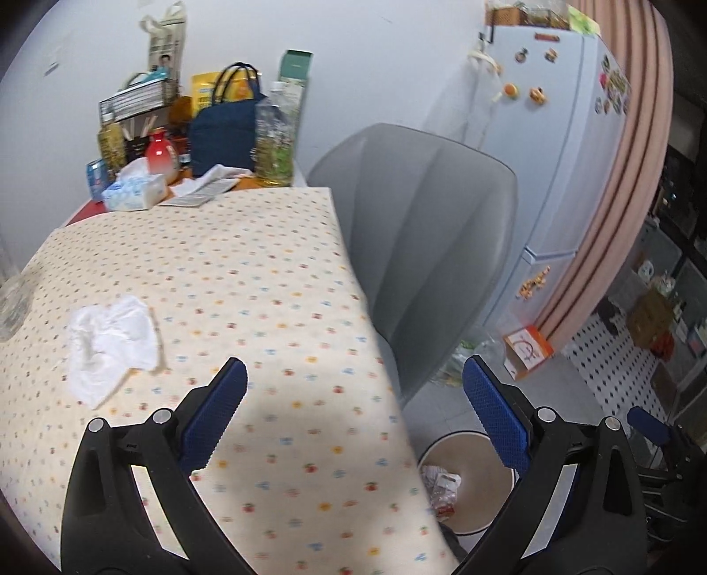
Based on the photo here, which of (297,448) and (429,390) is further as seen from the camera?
(429,390)

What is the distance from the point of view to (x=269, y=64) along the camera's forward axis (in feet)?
2.142

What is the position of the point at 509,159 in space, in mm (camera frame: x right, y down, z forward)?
(575, -454, 802)

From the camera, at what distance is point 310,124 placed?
845mm

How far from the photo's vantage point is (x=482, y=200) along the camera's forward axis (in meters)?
0.415

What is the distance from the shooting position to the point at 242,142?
1.730 feet

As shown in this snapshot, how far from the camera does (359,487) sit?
155 millimetres

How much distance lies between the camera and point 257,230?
398mm

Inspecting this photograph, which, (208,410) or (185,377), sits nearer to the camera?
(208,410)

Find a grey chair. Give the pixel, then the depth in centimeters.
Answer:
(424, 230), 51.8 centimeters

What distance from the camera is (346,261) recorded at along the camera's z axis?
38.3cm

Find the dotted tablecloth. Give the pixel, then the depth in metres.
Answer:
(248, 274), 0.317 metres

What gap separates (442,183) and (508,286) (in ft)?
2.141

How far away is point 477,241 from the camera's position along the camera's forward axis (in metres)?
0.409

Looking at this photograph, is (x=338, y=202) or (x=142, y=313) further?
(x=338, y=202)

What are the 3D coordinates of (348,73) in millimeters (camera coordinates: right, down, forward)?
(-15, -736, 748)

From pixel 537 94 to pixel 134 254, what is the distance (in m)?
1.133

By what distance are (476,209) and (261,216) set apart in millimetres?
365

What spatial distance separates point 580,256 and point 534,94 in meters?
0.760
